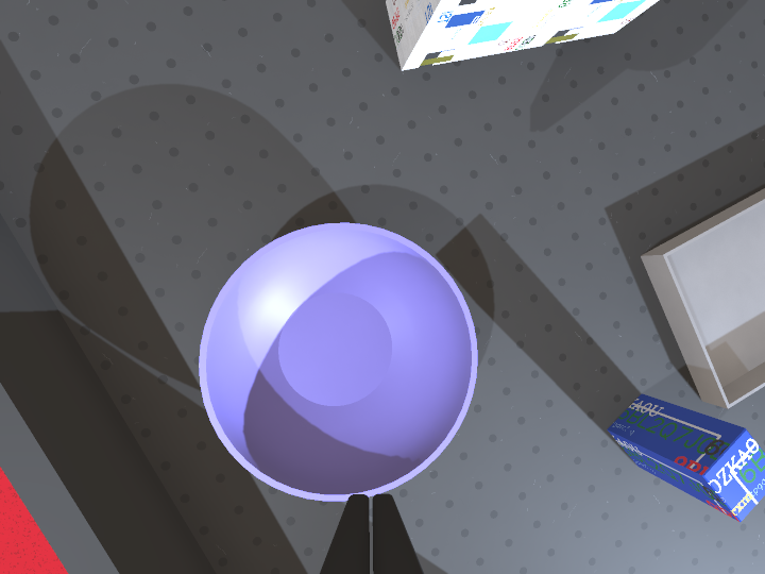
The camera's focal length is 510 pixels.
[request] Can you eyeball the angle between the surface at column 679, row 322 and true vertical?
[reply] About 0 degrees.
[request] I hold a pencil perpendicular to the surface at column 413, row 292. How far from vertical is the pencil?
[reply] About 45 degrees.
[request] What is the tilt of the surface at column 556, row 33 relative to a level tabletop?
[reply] About 90 degrees.
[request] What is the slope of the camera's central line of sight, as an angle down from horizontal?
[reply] About 79 degrees.
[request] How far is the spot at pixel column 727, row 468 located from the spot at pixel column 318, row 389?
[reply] About 27.9 centimeters.
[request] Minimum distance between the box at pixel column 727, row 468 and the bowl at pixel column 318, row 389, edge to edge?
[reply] About 15.0 centimeters.
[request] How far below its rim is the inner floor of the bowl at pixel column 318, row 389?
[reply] About 5.8 centimeters.
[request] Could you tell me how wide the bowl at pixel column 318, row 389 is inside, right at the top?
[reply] About 16.8 centimeters.
